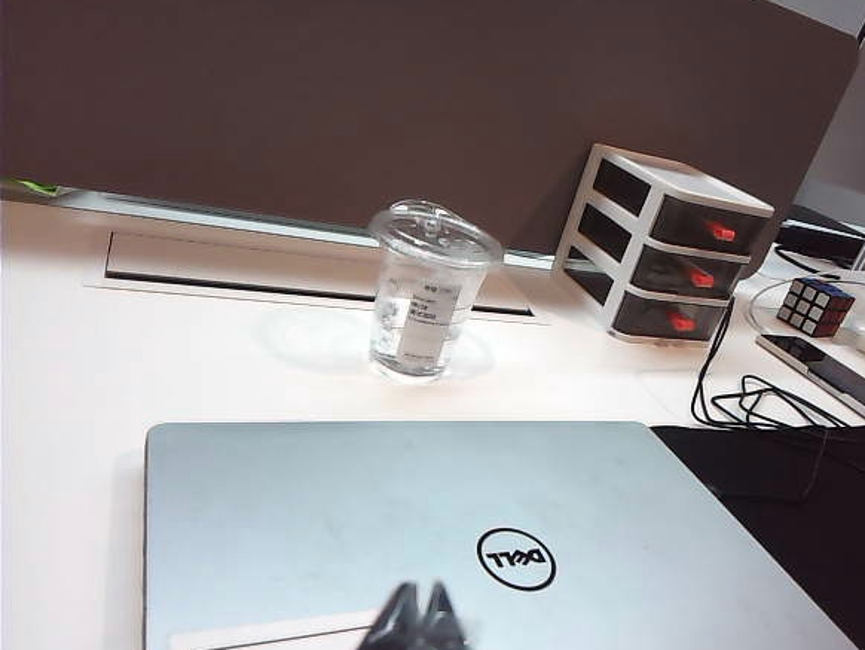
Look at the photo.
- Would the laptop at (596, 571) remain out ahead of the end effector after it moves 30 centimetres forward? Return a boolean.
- False
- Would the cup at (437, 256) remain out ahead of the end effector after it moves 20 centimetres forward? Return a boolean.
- True
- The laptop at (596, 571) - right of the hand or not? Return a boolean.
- True
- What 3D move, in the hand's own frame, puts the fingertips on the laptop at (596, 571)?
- Right: 6.2 centimetres; down: 18.5 centimetres; forward: 17.5 centimetres
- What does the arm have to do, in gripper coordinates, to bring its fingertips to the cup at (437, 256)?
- Left: 2.7 centimetres; down: 8.5 centimetres; forward: 34.3 centimetres
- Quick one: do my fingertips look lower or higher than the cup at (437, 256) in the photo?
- Lower
